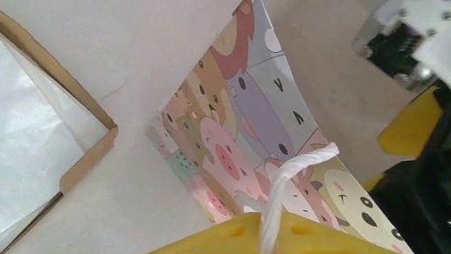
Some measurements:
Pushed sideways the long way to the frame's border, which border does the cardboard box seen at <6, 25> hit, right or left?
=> right
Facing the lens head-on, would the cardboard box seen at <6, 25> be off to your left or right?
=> right
